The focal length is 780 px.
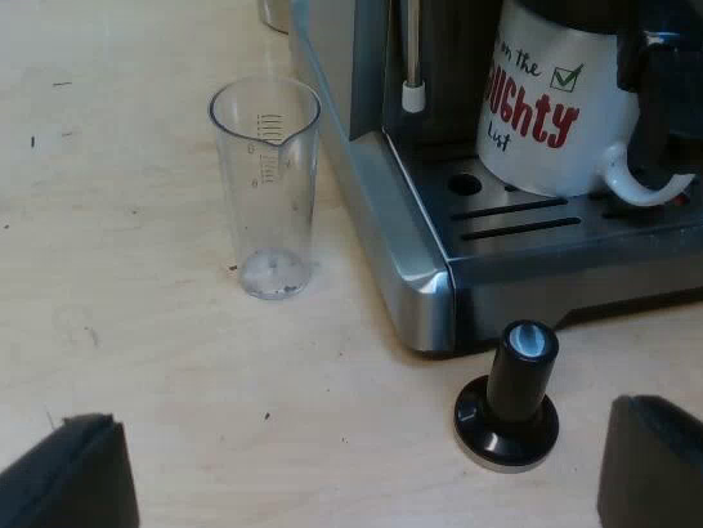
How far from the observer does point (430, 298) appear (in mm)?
376

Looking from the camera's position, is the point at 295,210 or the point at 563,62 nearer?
the point at 563,62

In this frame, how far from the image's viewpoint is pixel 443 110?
1.480ft

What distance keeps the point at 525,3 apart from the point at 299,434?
0.755ft

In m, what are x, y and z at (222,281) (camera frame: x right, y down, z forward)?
(-0.074, 0.010, 0.444)

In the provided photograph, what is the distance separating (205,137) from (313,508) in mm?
286

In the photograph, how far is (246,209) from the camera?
38.8 centimetres

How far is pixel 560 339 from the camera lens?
1.382 feet

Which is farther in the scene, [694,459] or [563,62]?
[563,62]

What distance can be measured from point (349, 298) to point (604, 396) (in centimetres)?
14.4

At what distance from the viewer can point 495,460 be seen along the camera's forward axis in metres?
0.36

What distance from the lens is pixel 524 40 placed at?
0.37 metres

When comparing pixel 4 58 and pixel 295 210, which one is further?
pixel 4 58

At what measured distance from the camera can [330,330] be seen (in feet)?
1.38

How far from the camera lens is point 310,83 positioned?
21.09 inches

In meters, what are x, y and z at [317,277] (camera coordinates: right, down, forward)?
(-0.020, 0.008, 0.448)

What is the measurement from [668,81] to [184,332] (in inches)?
10.63
